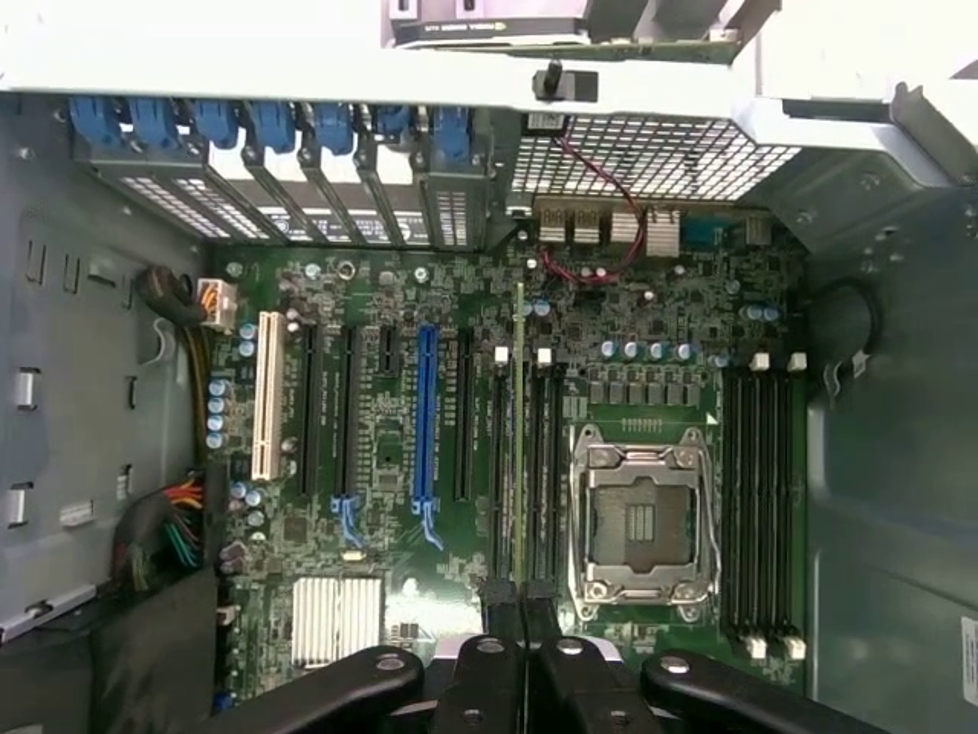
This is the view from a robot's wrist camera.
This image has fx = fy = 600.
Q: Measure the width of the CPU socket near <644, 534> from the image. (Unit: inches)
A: 3.0 inches
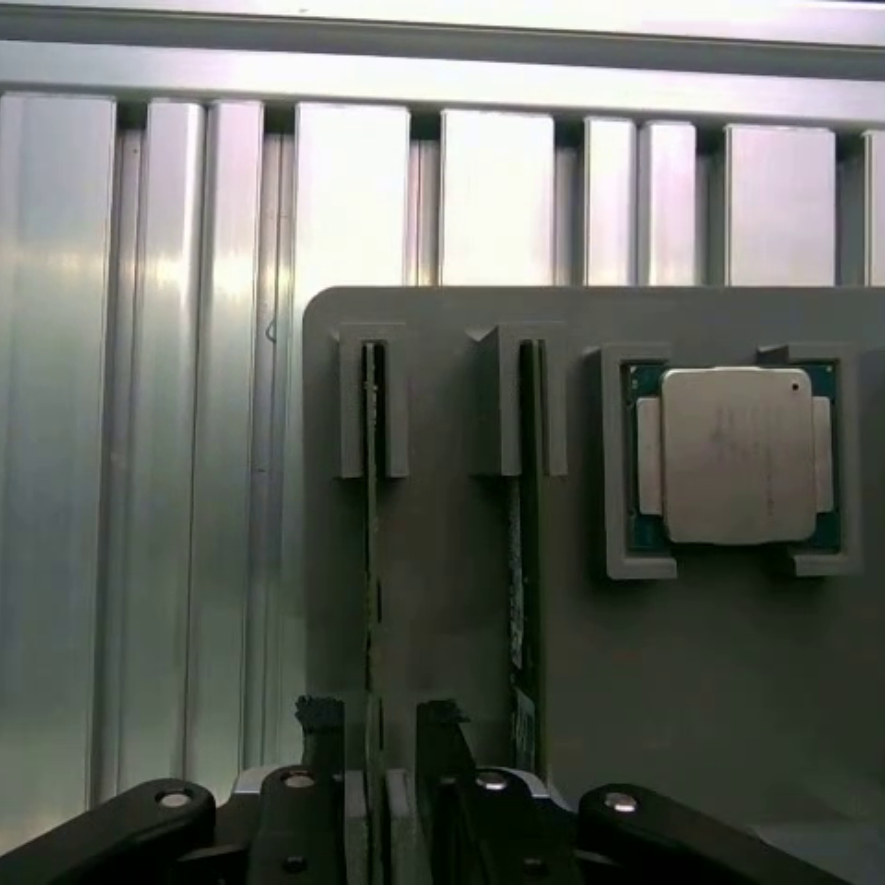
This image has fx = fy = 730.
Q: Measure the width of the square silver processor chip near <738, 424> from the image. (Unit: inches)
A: 1.5 inches
